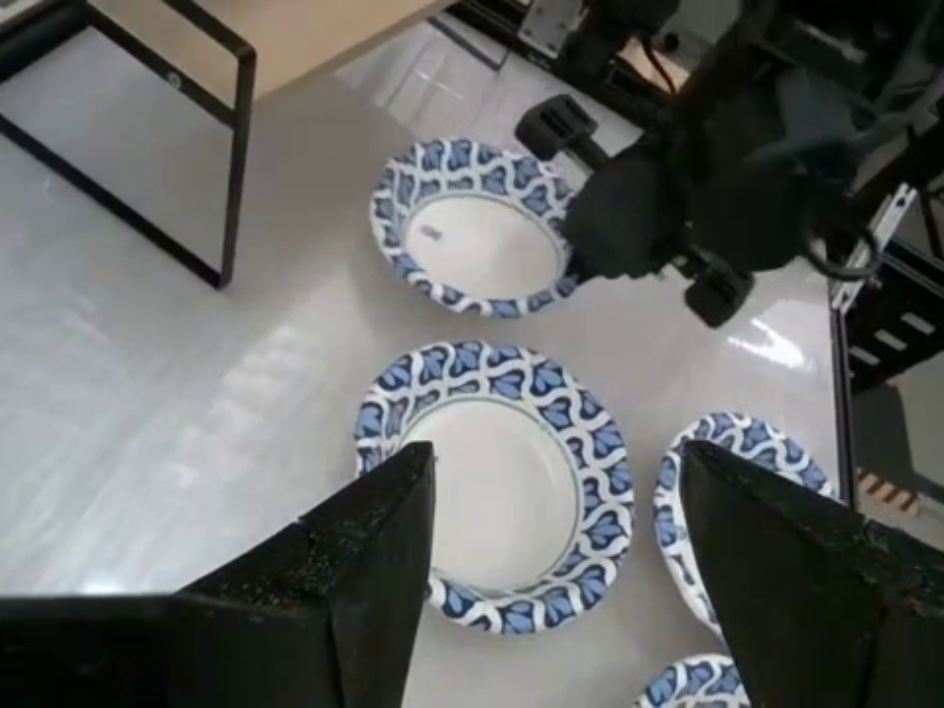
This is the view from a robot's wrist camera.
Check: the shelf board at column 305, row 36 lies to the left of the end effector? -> yes
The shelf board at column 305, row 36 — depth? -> ~350 mm
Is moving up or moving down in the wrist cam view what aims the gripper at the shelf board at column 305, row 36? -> up
